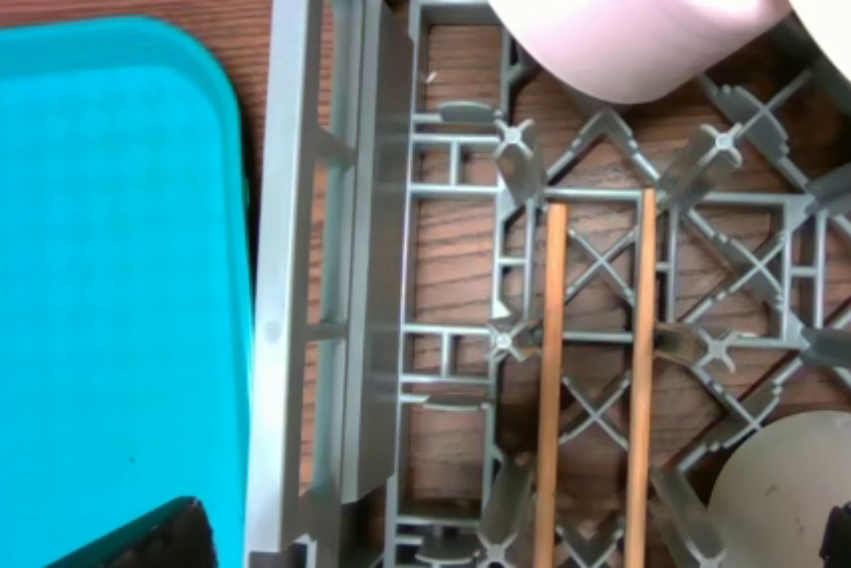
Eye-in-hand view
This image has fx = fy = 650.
[request] Quick check: fingertips to the teal tray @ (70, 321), along the approach axis, how far? Give it in m.
[reply] 0.164 m
[request] Operator check: the teal tray left or right of TCP?
[reply] left
